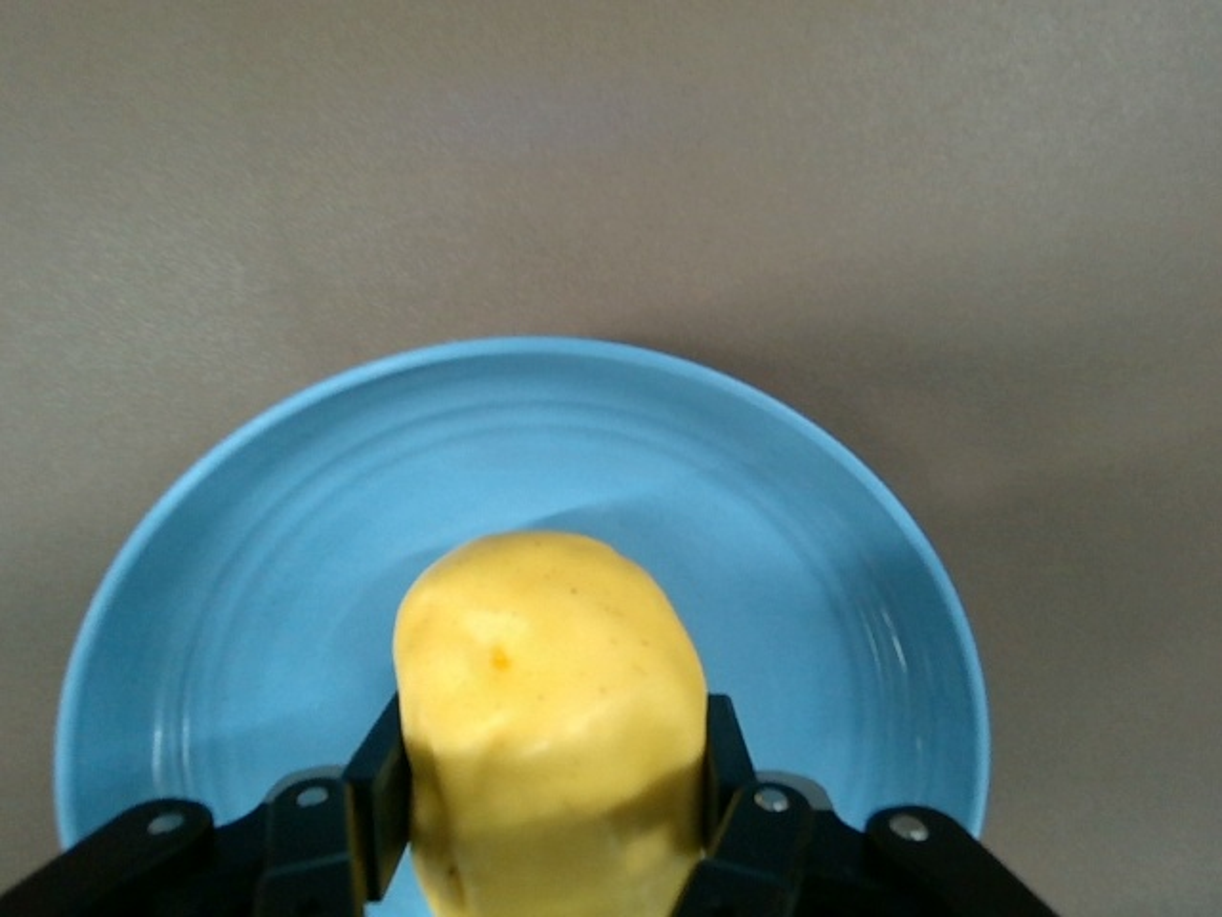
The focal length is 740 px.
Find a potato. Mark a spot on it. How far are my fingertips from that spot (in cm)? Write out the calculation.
Where the fingertips would meet: at (567, 730), depth ≈ 16.4 cm
Potato: at (548, 717), depth ≈ 12.8 cm
Forward = object depth − fingertip depth = 12.8 − 16.4 = -3.6 cm
Right of the fingertips ≈ -0.1 cm
Down from the fingertips ≈ -1.6 cm
Straight-line distance = √(forward² + right² + down²) = √((-3.6)² + (-0.1)² + (-1.6)²) = 3.9 cm
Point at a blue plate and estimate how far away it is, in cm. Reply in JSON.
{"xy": [289, 574], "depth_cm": 16.6}
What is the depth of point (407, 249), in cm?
16.1
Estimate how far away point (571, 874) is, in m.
0.13
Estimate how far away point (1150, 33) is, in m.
0.16
